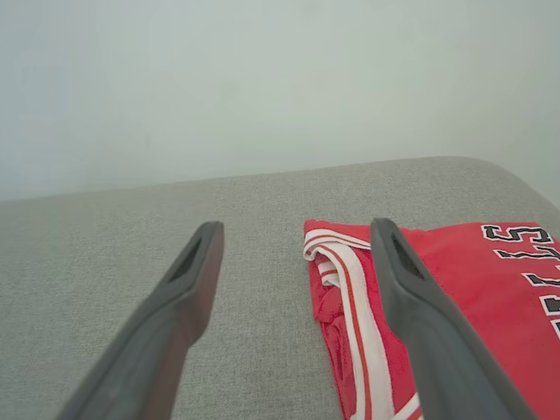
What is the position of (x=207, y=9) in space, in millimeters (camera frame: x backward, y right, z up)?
(-497, -94, 264)

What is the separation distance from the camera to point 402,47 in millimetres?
513

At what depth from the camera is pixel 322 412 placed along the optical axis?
7.80 inches

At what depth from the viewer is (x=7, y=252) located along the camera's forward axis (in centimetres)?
35.3

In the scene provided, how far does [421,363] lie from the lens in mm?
72

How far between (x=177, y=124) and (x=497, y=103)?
1.616 feet

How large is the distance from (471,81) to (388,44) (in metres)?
0.140

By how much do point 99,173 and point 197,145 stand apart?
0.169 metres

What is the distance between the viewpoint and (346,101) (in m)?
0.552

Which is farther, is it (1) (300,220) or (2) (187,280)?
(1) (300,220)

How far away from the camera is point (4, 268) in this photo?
0.332m

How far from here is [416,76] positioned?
0.532 meters

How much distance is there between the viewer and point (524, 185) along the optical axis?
405mm

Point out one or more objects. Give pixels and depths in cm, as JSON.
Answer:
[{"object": "garment", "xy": [506, 321], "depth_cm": 19.8}]

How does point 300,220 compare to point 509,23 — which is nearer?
point 300,220

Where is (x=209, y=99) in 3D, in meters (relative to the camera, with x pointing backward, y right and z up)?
(-0.556, -0.102, 0.162)

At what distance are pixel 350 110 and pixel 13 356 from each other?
48.8 cm
